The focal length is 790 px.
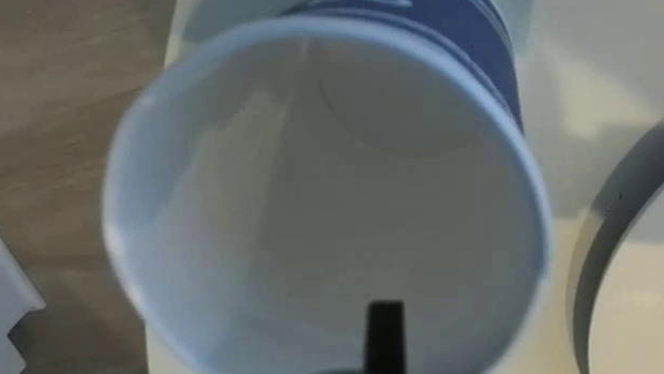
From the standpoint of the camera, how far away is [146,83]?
3.729ft

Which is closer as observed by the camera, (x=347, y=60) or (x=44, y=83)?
(x=347, y=60)

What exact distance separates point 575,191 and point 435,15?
118 millimetres

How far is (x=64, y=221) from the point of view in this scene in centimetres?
129.1

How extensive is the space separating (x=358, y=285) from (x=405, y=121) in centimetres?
7.8

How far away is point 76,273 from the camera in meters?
1.335

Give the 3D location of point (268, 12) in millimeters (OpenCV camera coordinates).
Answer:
(-20, -55, 259)

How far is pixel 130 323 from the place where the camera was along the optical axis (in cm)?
135.6

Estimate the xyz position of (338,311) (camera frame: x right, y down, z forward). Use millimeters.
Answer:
(2, 31, 192)

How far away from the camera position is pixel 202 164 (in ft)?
0.575

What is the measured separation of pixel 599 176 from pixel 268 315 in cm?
12.6

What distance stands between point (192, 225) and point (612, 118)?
0.139 m

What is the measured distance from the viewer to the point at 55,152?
1234 mm

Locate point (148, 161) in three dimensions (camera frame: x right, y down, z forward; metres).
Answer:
(-0.035, -0.005, 0.156)

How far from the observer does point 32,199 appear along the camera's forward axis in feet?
4.221

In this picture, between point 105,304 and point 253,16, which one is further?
point 105,304

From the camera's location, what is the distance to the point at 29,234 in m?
1.321

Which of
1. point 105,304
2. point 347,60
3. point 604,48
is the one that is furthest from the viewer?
point 105,304

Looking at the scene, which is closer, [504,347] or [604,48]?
[504,347]

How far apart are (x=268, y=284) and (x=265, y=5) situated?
0.105 m

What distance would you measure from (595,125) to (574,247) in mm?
45

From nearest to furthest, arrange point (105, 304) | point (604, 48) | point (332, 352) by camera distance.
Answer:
1. point (332, 352)
2. point (604, 48)
3. point (105, 304)

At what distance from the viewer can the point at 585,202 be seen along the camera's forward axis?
0.842 feet
